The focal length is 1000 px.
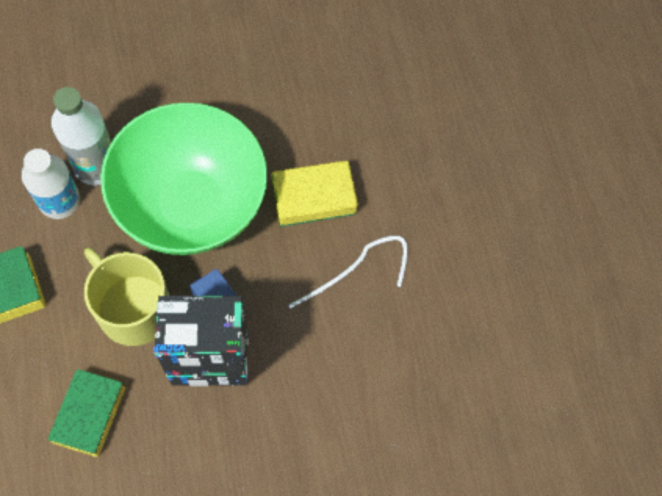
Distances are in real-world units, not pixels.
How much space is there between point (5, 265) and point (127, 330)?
182 millimetres

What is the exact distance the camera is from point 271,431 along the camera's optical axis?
121.7 centimetres

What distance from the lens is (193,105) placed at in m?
1.272

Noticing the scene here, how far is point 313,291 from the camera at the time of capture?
1.274 m

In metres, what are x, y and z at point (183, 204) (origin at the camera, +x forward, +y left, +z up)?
(1.309, 0.189, 0.057)

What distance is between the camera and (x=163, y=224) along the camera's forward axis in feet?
4.251

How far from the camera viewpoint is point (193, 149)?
132.1 centimetres

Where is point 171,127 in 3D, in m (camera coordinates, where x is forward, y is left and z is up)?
(1.301, 0.204, 0.155)

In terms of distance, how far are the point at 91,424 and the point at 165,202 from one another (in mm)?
298

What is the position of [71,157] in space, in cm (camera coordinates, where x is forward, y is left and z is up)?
(124.6, 31.6, 11.1)

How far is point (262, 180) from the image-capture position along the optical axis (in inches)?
49.57

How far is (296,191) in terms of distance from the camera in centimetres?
128.9

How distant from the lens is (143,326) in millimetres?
1184

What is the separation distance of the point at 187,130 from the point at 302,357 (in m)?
0.329

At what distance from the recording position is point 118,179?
1274 mm
